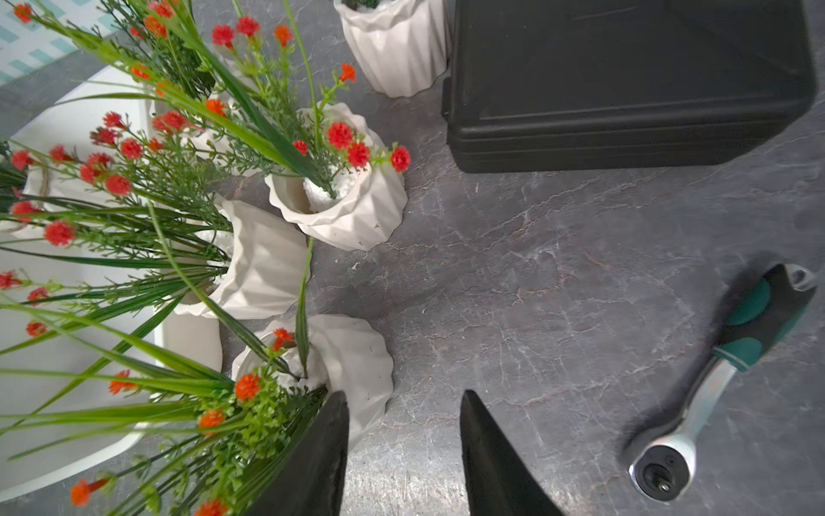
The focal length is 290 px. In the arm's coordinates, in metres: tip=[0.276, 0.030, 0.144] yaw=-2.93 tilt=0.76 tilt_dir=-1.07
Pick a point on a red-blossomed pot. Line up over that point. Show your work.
Red-blossomed pot: pixel (359, 222)
Going straight down, the gripper lands at: (455, 369)
Gap right in the picture ~ -0.058 m
Gap up in the picture ~ 0.096 m
Picture right, in the arm's axes = (cos(yaw), sin(yaw)) = (cos(-2.93), sin(-2.93)) = (-0.978, -0.210)
Picture up, in the arm's axes = (-sin(yaw), cos(yaw)) = (0.210, -0.978)
Move = gap right * picture right + gap up * picture up = -0.058 * (-0.978, -0.210) + 0.096 * (0.210, -0.978) = (0.077, -0.082) m
New position = tip + move = (0.276, 0.030) + (0.077, -0.082) = (0.353, -0.052) m
Distance to move = sqrt(0.077**2 + (-0.082)**2) = 0.112 m
Lined up before moving (within 0.02 m)? 0.112 >= 0.02, so no
